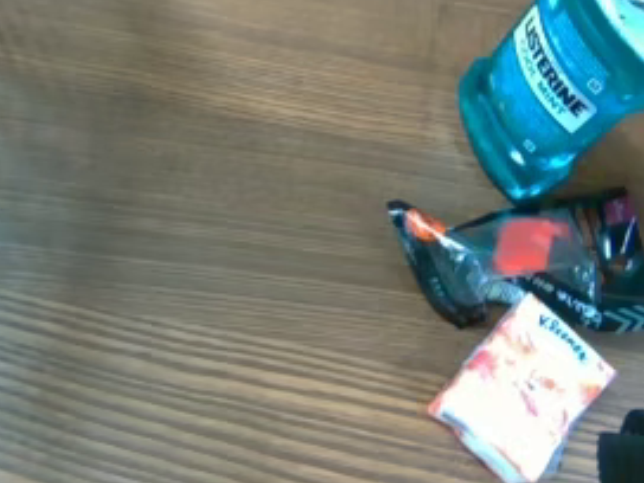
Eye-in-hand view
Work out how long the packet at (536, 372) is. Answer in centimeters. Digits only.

7.4

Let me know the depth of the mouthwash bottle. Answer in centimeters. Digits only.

31.6

